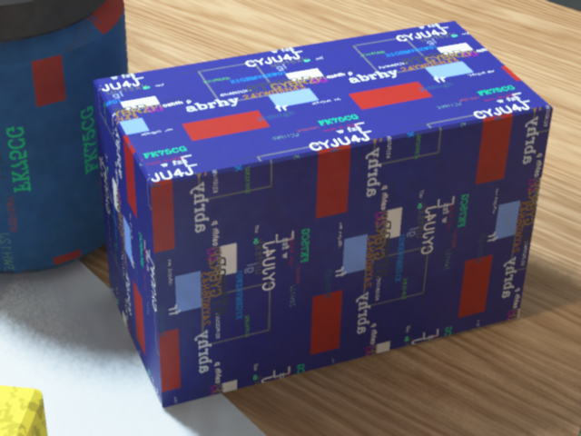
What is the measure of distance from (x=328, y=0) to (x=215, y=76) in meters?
0.25

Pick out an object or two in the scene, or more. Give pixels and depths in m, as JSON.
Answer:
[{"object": "box", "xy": [316, 203], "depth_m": 0.345}]

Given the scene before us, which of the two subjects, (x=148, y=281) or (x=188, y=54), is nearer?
(x=148, y=281)

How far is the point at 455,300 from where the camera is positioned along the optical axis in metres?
0.39

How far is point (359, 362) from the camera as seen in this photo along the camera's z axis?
0.39m

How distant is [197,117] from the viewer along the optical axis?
34.9cm

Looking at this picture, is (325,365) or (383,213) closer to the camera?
(383,213)

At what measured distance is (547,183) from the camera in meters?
0.47

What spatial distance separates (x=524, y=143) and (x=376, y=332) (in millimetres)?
75

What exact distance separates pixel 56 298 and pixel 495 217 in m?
0.15

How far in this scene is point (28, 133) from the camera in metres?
0.38

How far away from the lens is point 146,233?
1.106 ft

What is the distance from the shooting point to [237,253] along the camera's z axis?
34.4 centimetres

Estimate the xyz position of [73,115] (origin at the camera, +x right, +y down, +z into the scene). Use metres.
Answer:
(-0.069, -0.033, 0.388)

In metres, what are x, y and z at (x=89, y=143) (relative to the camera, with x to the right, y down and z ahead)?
(-0.066, -0.024, 0.399)

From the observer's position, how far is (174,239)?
0.33m

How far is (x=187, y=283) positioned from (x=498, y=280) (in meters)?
0.11
